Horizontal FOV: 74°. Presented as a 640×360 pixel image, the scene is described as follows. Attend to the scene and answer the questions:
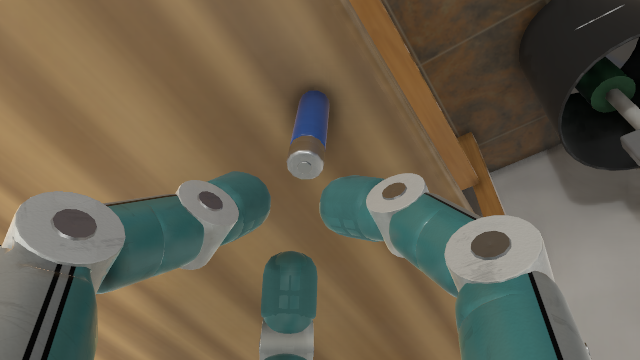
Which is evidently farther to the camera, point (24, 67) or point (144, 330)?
point (144, 330)

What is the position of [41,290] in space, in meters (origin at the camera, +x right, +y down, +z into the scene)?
(-0.040, 0.016, 0.061)

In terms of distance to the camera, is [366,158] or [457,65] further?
[457,65]

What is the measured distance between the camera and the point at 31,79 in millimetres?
197

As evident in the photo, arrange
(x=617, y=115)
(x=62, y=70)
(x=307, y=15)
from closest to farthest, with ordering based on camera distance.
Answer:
(x=307, y=15) < (x=62, y=70) < (x=617, y=115)

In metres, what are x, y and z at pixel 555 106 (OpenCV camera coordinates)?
(0.456, -0.142, 0.821)

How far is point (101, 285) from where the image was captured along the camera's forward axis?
80 millimetres

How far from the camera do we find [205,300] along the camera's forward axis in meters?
0.296

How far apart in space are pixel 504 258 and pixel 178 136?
174 millimetres

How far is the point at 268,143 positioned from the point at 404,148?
2.63 inches

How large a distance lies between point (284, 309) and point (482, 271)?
7.2 cm

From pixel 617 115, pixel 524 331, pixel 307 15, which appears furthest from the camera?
pixel 617 115

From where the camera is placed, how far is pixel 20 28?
18.2 centimetres

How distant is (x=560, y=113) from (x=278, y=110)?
2.532 feet

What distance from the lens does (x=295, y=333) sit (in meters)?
0.131

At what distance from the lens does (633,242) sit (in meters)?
0.905

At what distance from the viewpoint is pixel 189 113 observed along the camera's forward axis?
0.665 feet

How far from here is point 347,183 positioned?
12.2 cm

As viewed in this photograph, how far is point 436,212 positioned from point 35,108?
0.203 m

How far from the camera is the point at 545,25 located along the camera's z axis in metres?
0.937

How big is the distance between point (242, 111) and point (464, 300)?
150 mm

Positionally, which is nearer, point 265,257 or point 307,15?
point 307,15

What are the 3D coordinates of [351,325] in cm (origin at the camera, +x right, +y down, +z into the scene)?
(2.3, 10.4, 30.4)
